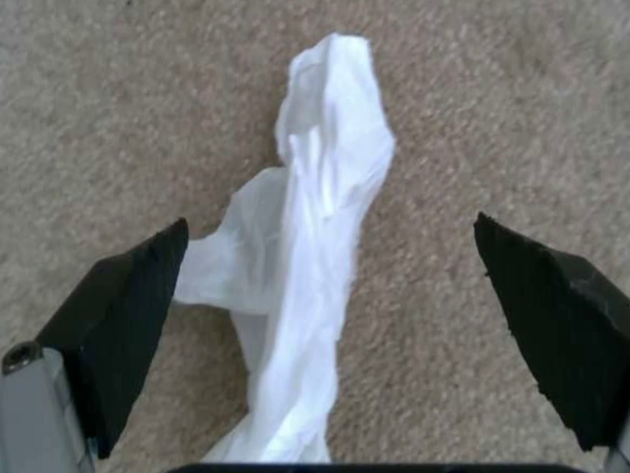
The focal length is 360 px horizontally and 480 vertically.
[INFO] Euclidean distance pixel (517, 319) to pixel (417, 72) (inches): 3.3
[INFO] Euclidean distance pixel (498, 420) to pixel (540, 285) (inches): 2.6
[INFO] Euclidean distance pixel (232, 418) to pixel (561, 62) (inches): 6.8
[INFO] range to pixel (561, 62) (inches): 5.8
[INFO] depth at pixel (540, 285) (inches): 3.7
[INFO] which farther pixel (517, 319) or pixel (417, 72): pixel (417, 72)
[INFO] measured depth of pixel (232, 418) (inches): 5.6
